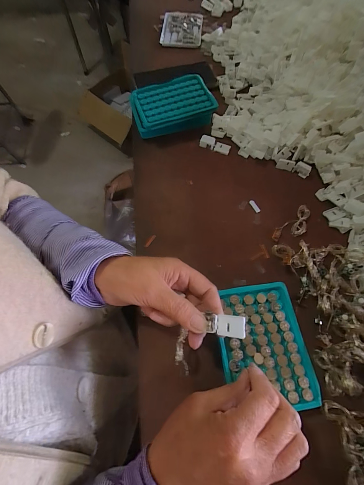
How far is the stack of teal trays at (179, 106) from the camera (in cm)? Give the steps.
Endpoints: (133, 118), (212, 95)
Actual size: about 15.5 cm
Size in pixels = sqrt((212 - 133)^2 + (118 - 95)^2) = 82 px
Focal length: about 230 px
Distance = focal length * actual size / size in pixels = 230 * 15.5 / 82 = 43.5 cm
